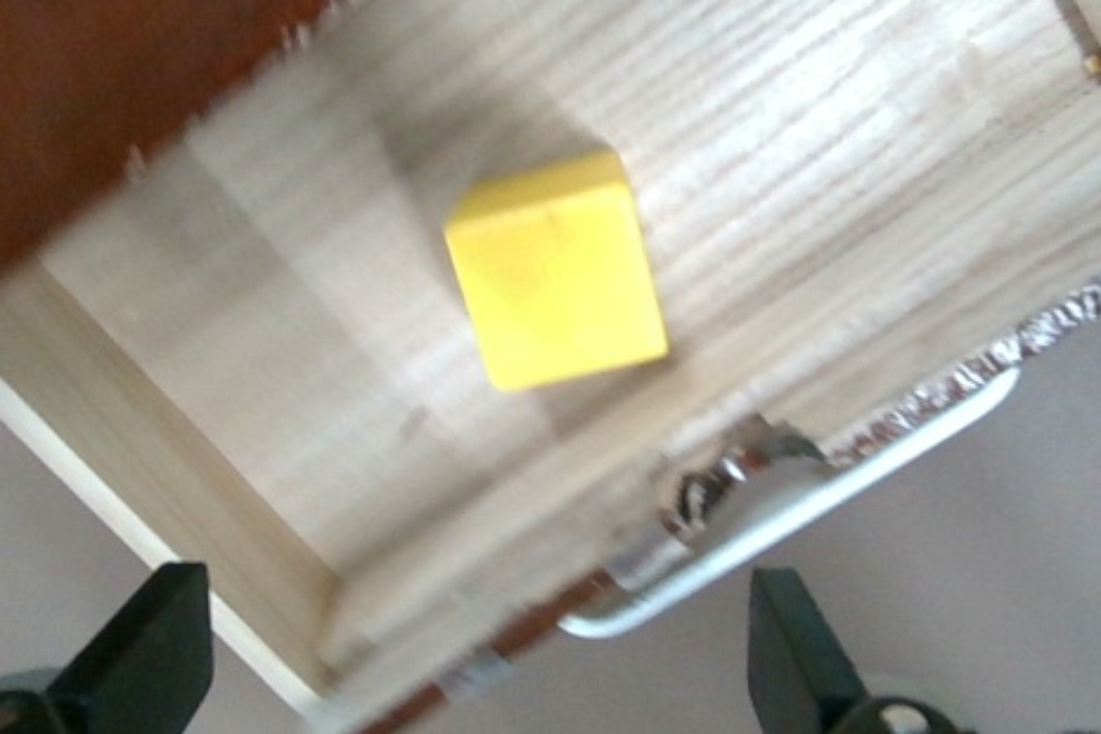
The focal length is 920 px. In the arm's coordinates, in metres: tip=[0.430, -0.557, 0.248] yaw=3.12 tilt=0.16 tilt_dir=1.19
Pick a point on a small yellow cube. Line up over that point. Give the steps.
Small yellow cube: pixel (548, 252)
Where the gripper would land: (530, 353)
Error right in the picture ≈ 0.008 m
Error up in the picture ≈ 0.046 m
Picture right, in the arm's axes = (cos(yaw), sin(yaw)) = (cos(3.12), sin(3.12)) = (-1.000, 0.022)
Picture up, in the arm's axes = (-sin(yaw), cos(yaw)) = (-0.022, -1.000)
Move = error right × picture right + error up × picture up = 0.008 × (-1.000, 0.022) + 0.046 × (-0.022, -1.000) = (-0.009, -0.046) m
Goal = tip + move = (0.430, -0.557) + (-0.009, -0.046) = (0.421, -0.603) m
Distance to move = √((-0.009)² + (-0.046)²) = 0.047 m
Lined up to begin with (within 0.02 m)? 0.047 ≥ 0.02, so no
